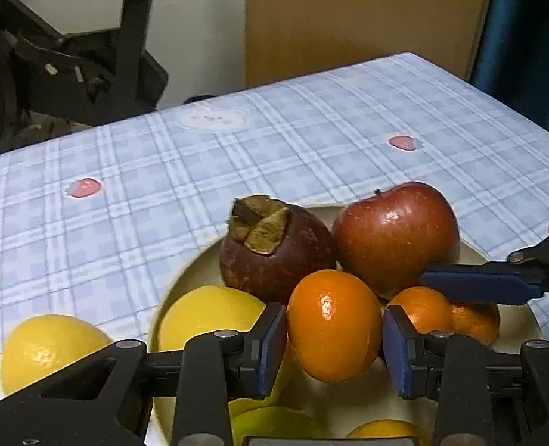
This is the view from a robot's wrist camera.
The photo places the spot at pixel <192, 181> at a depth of 13.0in.
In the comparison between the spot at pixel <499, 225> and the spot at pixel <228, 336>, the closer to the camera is the spot at pixel <228, 336>.
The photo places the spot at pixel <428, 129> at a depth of 15.4in.
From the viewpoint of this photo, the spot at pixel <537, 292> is 6.4in away.
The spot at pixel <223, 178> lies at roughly 13.1in from the camera.
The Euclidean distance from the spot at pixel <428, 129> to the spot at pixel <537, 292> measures 10.3in.
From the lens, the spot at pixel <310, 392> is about 7.9in away.
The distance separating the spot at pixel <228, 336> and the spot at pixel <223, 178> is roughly 9.2in.
